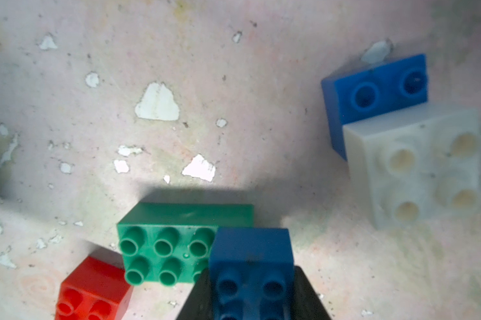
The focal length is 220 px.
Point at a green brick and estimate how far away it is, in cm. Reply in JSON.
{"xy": [167, 233], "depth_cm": 10.2}
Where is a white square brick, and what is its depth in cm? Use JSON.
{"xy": [411, 149], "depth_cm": 6.3}
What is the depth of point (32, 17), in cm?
9.8
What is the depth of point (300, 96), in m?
0.101
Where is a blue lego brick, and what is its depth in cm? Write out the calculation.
Pixel: (251, 257)
Edges: (210, 279), (293, 281)
Size in the image = √((293 − 210)² + (281 − 279)²) = 83 px
Real size ≈ 3.1 cm
Depth = focal length × real size ÷ size in the image = 220 × 3.1 ÷ 83 = 8.2 cm
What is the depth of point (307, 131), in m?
0.105
